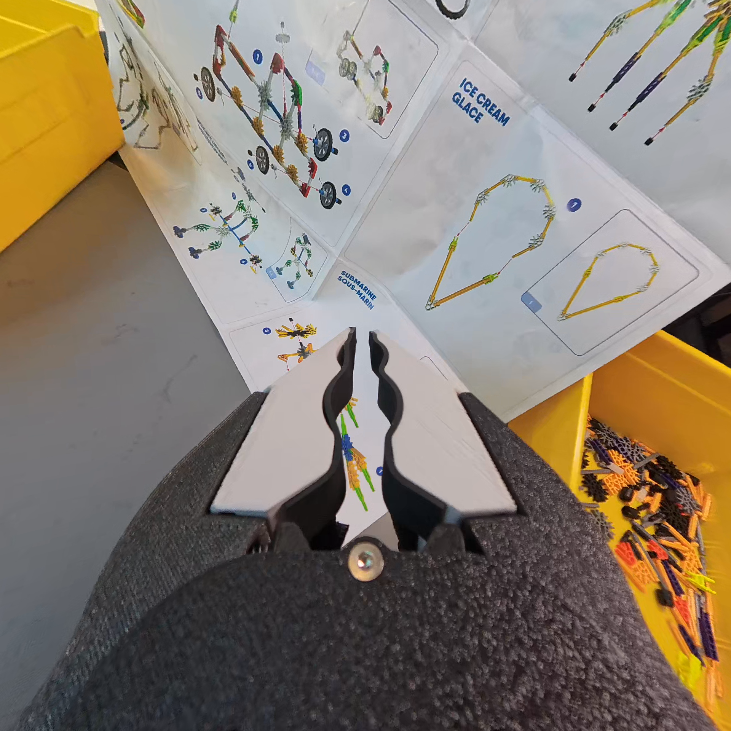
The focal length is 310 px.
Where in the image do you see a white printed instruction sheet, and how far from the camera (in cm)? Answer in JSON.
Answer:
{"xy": [435, 198], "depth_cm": 20.4}

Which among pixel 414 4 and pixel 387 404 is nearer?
pixel 387 404

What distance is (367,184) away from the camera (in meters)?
0.212

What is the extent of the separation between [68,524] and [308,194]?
260 mm

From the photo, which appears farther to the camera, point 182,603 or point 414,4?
point 414,4

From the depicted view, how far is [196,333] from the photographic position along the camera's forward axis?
0.823 feet

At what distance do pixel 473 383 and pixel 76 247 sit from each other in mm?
347

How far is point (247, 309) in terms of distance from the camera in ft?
0.898

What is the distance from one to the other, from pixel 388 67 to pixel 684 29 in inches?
5.39

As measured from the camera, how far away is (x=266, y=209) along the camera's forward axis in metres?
0.278

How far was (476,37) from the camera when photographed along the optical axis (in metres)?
0.165

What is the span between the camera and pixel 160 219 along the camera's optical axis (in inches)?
11.79

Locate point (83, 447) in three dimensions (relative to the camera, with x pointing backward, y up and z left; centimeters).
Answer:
(-19.3, -5.2, 17.8)

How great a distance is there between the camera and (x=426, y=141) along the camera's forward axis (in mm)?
191

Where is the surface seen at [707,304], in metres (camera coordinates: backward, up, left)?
(-1.530, 0.303, -1.706)

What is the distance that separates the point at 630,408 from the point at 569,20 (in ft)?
0.896

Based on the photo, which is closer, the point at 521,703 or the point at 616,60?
the point at 521,703

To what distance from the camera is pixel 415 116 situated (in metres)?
0.187
